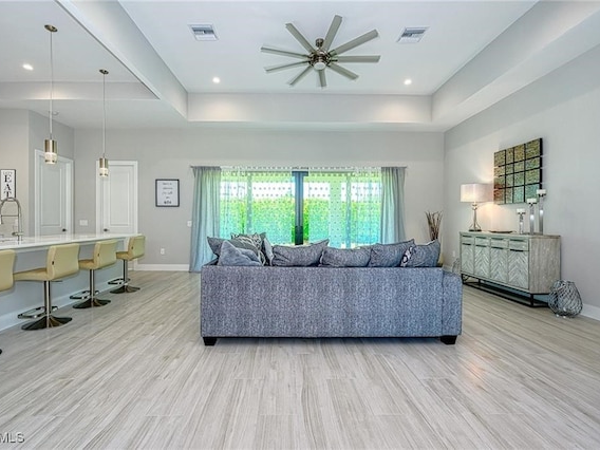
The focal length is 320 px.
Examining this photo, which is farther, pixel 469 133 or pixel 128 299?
pixel 469 133

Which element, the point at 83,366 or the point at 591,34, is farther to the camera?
the point at 591,34

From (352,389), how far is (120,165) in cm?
665

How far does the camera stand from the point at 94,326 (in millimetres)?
3279

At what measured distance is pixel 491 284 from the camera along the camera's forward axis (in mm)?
5483

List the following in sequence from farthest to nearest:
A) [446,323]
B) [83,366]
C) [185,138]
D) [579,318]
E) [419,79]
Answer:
[185,138] > [419,79] > [579,318] > [446,323] > [83,366]

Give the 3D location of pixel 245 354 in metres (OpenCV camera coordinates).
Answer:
(-0.46, 1.09, 2.69)

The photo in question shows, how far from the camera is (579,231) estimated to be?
13.0 feet

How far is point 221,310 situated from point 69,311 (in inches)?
92.5

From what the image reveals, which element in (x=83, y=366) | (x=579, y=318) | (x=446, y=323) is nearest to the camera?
(x=83, y=366)

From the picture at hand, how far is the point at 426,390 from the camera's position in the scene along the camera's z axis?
2.15m

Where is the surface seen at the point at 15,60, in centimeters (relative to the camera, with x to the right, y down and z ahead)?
(-399, -230, 436)

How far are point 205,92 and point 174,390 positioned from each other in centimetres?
536

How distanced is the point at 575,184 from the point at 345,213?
3.77m

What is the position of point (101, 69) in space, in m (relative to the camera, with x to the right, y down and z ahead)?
(-2.93, -2.30, 4.65)

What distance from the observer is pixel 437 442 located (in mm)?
1643

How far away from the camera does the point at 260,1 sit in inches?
136

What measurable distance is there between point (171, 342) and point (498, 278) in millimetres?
4392

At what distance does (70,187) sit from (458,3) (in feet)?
24.3

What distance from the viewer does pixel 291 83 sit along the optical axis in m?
4.54

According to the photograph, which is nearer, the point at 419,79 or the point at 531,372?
the point at 531,372

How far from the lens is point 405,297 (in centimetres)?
292

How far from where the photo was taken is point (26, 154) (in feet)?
17.7
